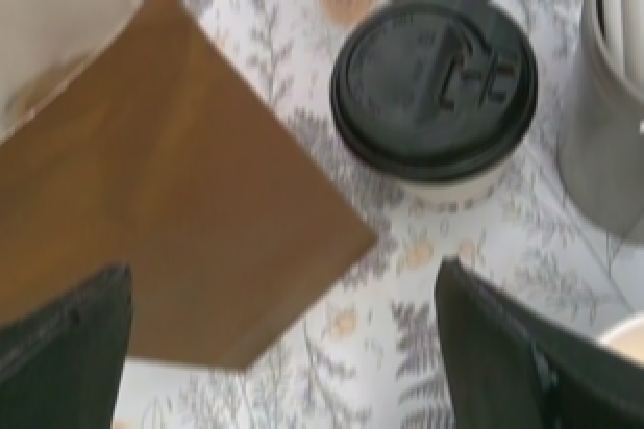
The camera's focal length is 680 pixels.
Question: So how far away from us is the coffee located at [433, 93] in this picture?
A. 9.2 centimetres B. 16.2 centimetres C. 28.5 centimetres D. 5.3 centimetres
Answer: C. 28.5 centimetres

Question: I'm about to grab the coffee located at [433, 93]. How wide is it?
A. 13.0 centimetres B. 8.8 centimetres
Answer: B. 8.8 centimetres

